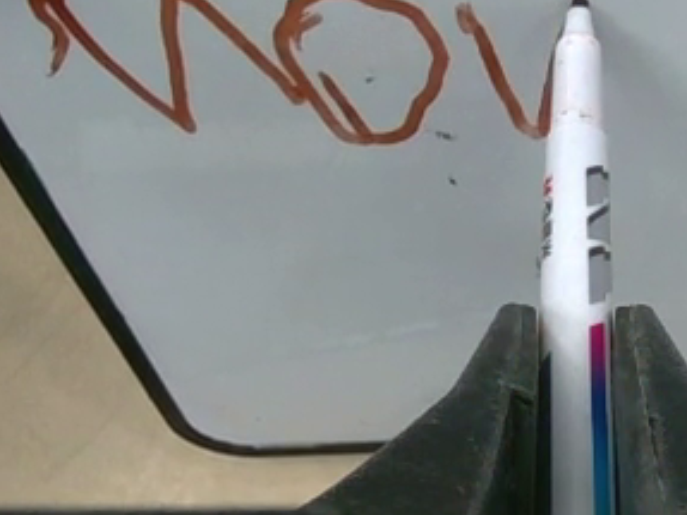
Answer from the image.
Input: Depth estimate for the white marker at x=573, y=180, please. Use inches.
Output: Estimated at 6.0 in.
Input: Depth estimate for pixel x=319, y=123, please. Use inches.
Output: Estimated at 8.5 in.
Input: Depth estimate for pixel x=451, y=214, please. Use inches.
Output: Estimated at 9.2 in.
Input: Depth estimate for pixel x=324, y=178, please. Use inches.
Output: Estimated at 9.0 in.
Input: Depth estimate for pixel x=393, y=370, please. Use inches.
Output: Estimated at 11.1 in.
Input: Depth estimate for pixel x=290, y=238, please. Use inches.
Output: Estimated at 9.6 in.
